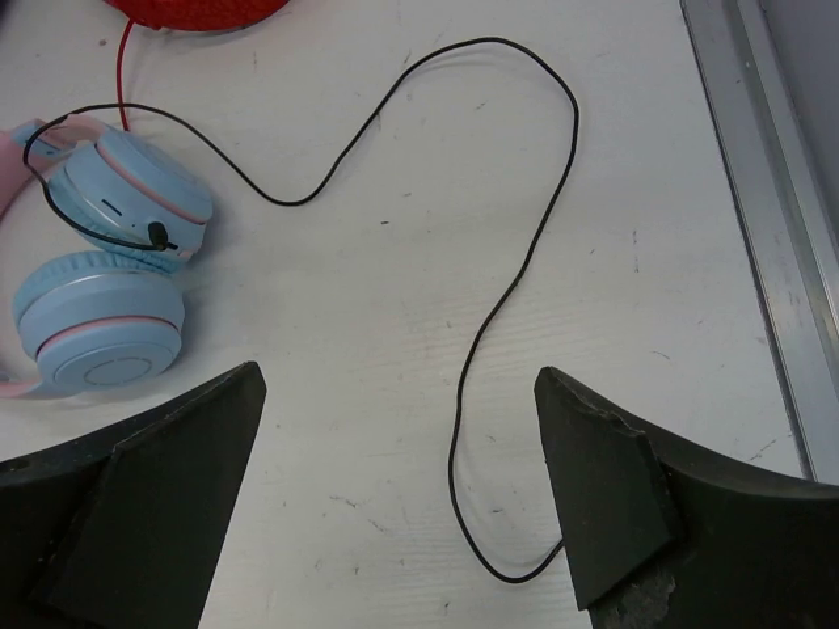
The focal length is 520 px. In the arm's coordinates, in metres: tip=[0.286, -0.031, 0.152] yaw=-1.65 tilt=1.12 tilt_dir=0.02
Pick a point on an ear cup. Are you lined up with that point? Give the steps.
Ear cup: at (100, 321)
Where the gripper would land if lowered straight down: (456, 408)
Offset right in the picture ≈ -0.168 m
Offset up in the picture ≈ 0.038 m
Picture right, in the arm's axes = (cos(yaw), sin(yaw)) = (cos(-1.65), sin(-1.65)) = (-0.079, -0.997)
Picture up, in the arm's axes = (-sin(yaw), cos(yaw)) = (0.997, -0.079)
Move = offset right · picture right + offset up · picture up = -0.168 · (-0.079, -0.997) + 0.038 · (0.997, -0.079) = (0.051, 0.164) m
Goal = tip + move = (0.286, -0.031) + (0.051, 0.164) = (0.337, 0.133) m
Length of the move = √(0.051² + 0.164²) = 0.172 m
Lined up (within 0.02 m)? 0.172 ≥ 0.02, so no
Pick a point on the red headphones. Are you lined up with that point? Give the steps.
Red headphones: at (214, 20)
Where the gripper would land if lowered straight down: (456, 408)
Offset right in the picture ≈ -0.155 m
Offset up in the picture ≈ 0.252 m
Picture right, in the arm's axes = (cos(yaw), sin(yaw)) = (cos(-1.65), sin(-1.65)) = (-0.079, -0.997)
Picture up, in the arm's axes = (-sin(yaw), cos(yaw)) = (0.997, -0.079)
Move = offset right · picture right + offset up · picture up = -0.155 · (-0.079, -0.997) + 0.252 · (0.997, -0.079) = (0.263, 0.135) m
Goal = tip + move = (0.286, -0.031) + (0.263, 0.135) = (0.549, 0.104) m
Length of the move = √(0.263² + 0.135²) = 0.296 m
Lined up (within 0.02 m)? 0.296 ≥ 0.02, so no
